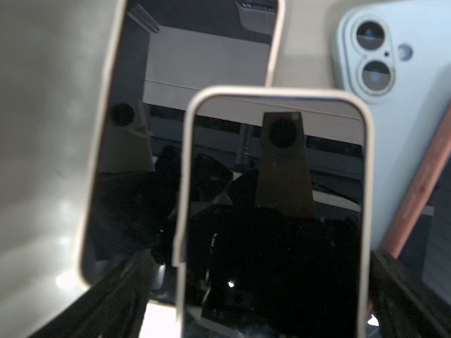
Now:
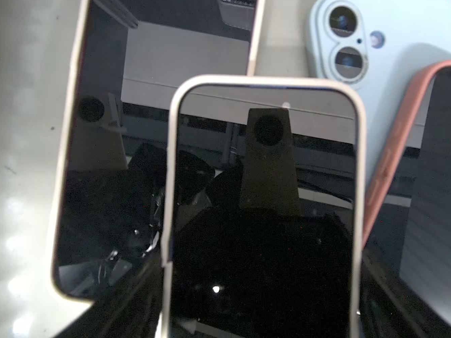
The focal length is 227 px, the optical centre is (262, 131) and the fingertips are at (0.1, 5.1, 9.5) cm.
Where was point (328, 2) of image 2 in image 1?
[355, 17]
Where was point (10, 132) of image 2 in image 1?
[61, 140]
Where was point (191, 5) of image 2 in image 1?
[212, 12]
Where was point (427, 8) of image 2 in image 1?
out of view
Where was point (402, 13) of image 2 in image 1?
[431, 27]
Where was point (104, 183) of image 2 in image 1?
[133, 184]
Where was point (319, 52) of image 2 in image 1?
[345, 65]
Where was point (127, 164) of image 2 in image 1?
[154, 166]
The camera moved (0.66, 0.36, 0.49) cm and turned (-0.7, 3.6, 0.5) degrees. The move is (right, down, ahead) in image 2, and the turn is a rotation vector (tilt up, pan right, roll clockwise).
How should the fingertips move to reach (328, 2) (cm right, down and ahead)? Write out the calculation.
Same point in image 1: (355, 17)
Lens distortion: small
Without the rotation = (355, 17) rotated by (0.7, -3.6, -0.5) degrees = (338, 15)
Disparity in y = 15 - 2 = 13 px
Pixels from centre = 15 - 131 = -116 px
Depth = (focal length * move down - pixels from centre * move ahead) / disparity = (227 * 0.36 - (-116) * 0.49) / 13 = (81.72 - (-56.84)) / 13 = 138.56 / 13 = 10.7 cm
Right of the camera: about 3.1 cm
Down from the camera: about -5.7 cm
From the fingertips = (right, down, depth) - fingertips = (3.1, -5.7, 10.7) - (0.1, 5.1, 9.5) = (3.0, -10.8, 1.2) cm
Is that point where the fingertips would close? no
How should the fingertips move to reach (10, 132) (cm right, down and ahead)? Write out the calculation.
Same point in image 1: (61, 140)
Lens distortion: small
Without the rotation = (61, 140) rotated by (0.7, -3.6, -0.5) degrees = (34, 140)
Disparity in x = 34 - 10 = 24 px
Pixels from centre = 34 - 262 = -228 px
Depth = (focal length * move right - pixels from centre * move ahead) / disparity = (227 * 0.66 - (-228) * 0.49) / 24 = (149.82 - (-111.72)) / 24 = 261.54 / 24 = 10.9 cm
Right of the camera = (x - centre x) * depth / focal length = (10 - 262) * 10.9 / 227 = -12.1 cm
Down from the camera = (y - centre y) * depth / focal length = (132 - 131) * 10.9 / 227 = 0.0 cm
From the fingertips = (right, down, depth) - fingertips = (-12.1, 0.0, 10.9) - (0.1, 5.1, 9.5) = (-12.2, -5.1, 1.4) cm
Is that point where the fingertips would close? no
